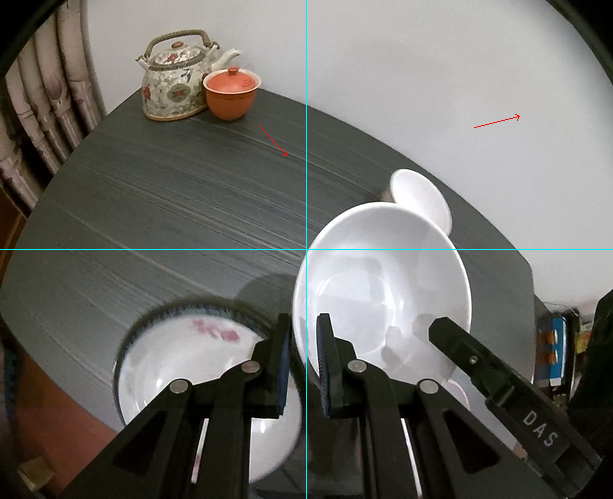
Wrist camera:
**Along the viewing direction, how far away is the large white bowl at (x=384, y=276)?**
around 159 mm

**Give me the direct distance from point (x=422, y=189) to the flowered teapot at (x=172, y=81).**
around 400 mm

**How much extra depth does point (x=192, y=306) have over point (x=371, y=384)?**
around 137 mm

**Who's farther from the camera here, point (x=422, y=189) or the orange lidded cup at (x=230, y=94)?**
point (x=422, y=189)

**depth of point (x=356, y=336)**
around 156 mm

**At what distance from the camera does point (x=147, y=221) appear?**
around 228 mm

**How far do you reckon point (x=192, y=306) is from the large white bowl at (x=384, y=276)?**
around 171 mm

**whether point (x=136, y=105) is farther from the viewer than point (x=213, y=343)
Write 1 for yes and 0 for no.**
1

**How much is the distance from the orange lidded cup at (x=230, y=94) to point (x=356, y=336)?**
around 320 mm

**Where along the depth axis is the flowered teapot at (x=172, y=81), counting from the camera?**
around 218 mm

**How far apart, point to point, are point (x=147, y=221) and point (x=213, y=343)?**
around 161 mm

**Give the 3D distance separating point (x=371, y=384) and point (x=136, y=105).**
around 500 mm

